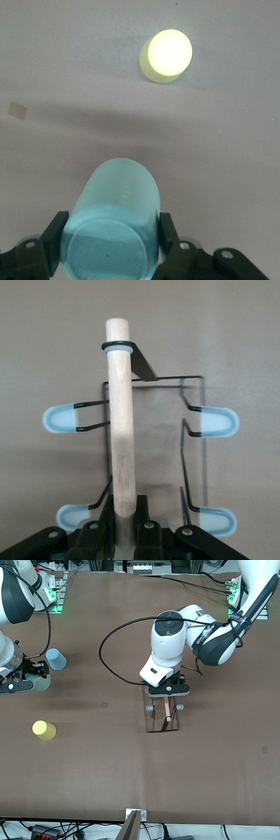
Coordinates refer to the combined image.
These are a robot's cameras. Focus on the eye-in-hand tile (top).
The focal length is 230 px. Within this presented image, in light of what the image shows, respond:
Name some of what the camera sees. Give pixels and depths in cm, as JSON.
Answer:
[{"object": "pale grey-green cup", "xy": [112, 224], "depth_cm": 11.9}]

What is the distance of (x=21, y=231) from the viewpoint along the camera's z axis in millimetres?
441

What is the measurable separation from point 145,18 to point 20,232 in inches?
18.22

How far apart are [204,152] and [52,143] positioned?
0.27 m

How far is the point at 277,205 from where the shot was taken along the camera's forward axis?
0.43 m

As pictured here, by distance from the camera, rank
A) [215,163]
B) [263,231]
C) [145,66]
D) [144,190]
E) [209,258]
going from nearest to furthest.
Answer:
1. [209,258]
2. [144,190]
3. [145,66]
4. [215,163]
5. [263,231]

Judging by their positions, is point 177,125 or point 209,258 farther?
point 177,125

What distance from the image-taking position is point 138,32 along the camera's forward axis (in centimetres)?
35.6

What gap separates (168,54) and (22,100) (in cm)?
25.7

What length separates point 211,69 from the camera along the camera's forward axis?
372 millimetres

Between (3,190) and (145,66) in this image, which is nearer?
(145,66)

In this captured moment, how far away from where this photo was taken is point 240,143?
15.89 inches

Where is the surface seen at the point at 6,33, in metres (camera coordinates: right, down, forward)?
(-0.214, -0.171, 0.351)

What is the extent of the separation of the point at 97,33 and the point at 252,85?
0.27 metres

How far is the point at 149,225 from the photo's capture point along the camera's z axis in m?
0.12

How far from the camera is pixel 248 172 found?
41.7 cm

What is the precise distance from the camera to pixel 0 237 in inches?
17.47

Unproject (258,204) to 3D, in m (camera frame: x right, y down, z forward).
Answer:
(0.224, 0.121, 0.433)
